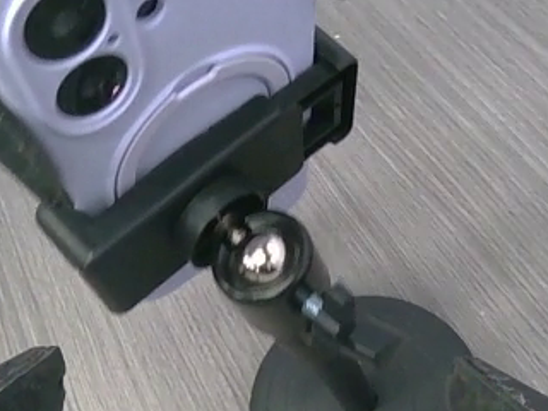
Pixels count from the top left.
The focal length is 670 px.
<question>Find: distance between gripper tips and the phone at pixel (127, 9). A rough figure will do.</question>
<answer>8cm</answer>
